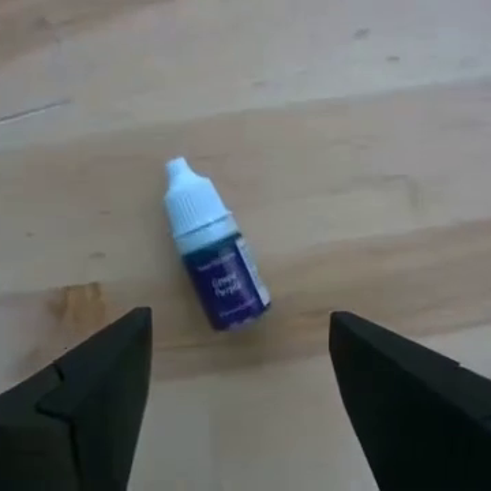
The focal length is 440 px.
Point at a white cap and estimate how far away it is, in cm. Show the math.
Location: (192, 202)
Endpoints: (173, 158), (202, 225)
Span in pixels = √((202 - 173)² + (225 - 158)²) = 73 px
True span ≈ 2.1 cm
Depth = focal length · true span / span in pixels = 440 · 2.1 / 73 = 12.7 cm
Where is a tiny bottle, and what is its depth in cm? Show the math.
Location: (212, 244)
Endpoints: (170, 161), (246, 322)
Span in pixels = √((246 - 170)² + (322 - 161)²) = 178 px
True span ≈ 4.9 cm
Depth = focal length · true span / span in pixels = 440 · 4.9 / 178 = 12.1 cm
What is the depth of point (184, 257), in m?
0.12
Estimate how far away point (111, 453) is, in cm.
7.5
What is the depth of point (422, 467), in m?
0.07
